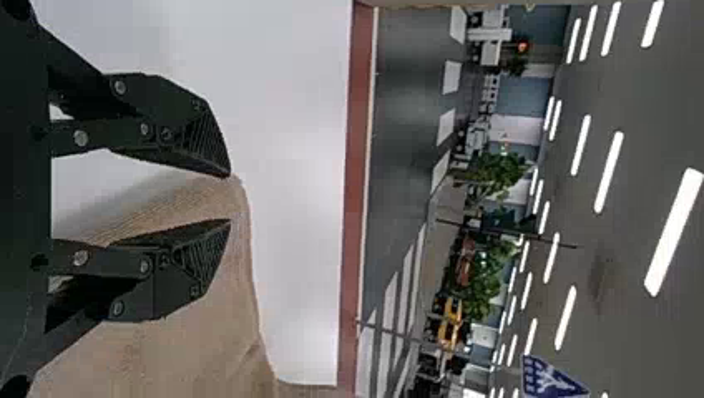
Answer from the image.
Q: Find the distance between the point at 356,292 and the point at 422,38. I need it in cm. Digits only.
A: 308.8
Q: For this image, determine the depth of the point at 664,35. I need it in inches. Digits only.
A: 170.6
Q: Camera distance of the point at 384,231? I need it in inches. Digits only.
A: 165.4
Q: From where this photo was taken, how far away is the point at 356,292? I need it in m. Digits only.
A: 3.635
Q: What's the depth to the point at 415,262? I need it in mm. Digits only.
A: 6451
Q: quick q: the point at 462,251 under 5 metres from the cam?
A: no
